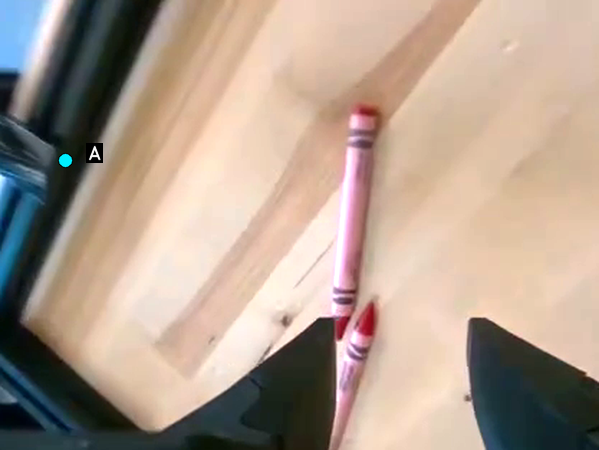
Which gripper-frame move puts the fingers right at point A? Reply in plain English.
13.7 cm left, 2.9 cm up and 10.1 cm forward in the gripper frame.
